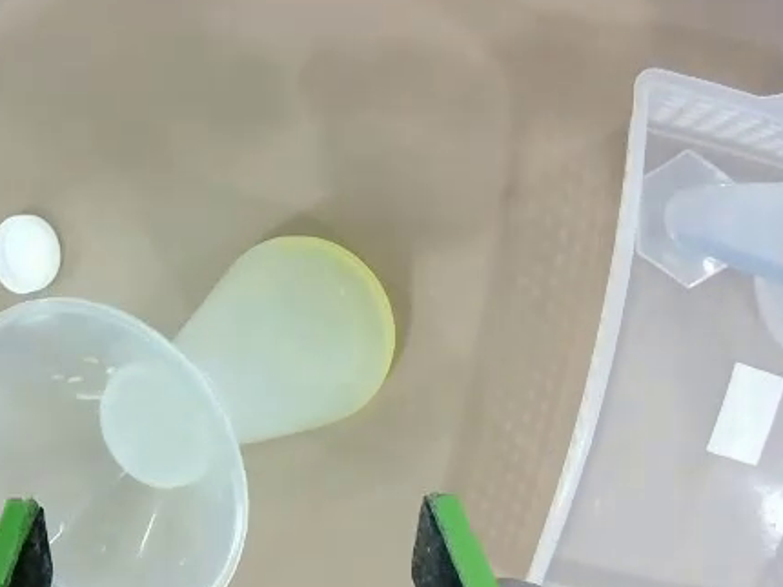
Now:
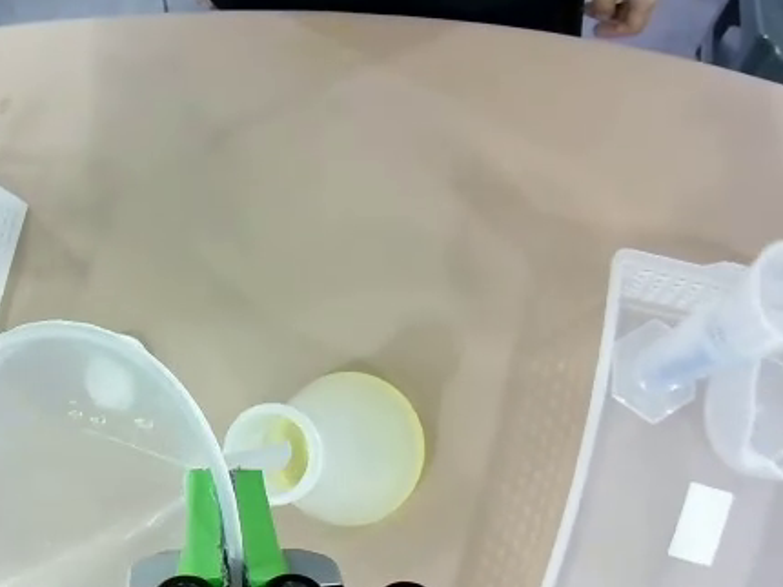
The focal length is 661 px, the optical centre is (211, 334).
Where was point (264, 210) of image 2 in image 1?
[163, 37]
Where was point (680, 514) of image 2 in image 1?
[721, 402]
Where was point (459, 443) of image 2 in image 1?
[441, 316]
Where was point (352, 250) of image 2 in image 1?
[278, 75]
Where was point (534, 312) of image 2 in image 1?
[527, 141]
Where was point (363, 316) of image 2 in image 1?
[302, 159]
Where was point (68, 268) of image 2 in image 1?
out of view
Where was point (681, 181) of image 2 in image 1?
out of view
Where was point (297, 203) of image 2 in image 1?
[202, 22]
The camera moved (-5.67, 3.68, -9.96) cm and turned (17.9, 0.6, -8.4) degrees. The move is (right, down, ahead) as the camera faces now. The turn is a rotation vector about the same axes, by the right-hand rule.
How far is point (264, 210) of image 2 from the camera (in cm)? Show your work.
In image 1: (163, 37)
Lens distortion: too large to triangulate
Estimated depth ≈ 50.4 cm
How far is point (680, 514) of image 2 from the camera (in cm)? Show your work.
In image 1: (721, 402)
Lens distortion: too large to triangulate
Estimated depth ≈ 34.4 cm
